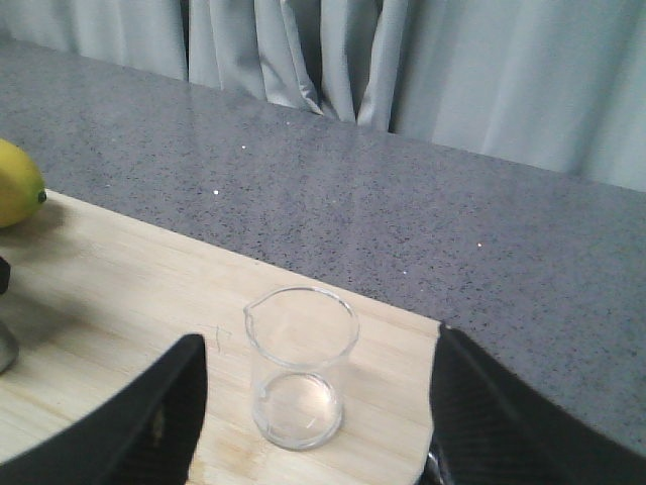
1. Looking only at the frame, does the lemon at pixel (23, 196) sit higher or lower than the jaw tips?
In the frame, the lemon at pixel (23, 196) appears higher than the jaw tips.
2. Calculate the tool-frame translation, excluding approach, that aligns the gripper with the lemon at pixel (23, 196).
Move 196 mm to the left and 23 mm down.
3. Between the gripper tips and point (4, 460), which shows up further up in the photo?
In the photo, the gripper tips appear further up.
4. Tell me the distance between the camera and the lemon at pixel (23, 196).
I'd say 327 mm.
